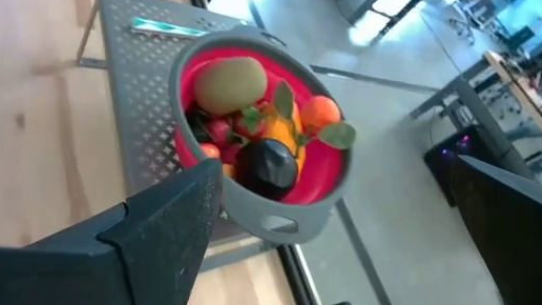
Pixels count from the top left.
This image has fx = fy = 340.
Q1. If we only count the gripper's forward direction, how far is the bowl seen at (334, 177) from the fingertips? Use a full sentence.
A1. The remaining forward travel before the fingers are even with the bowl seen at (334, 177) is 20.7 cm.

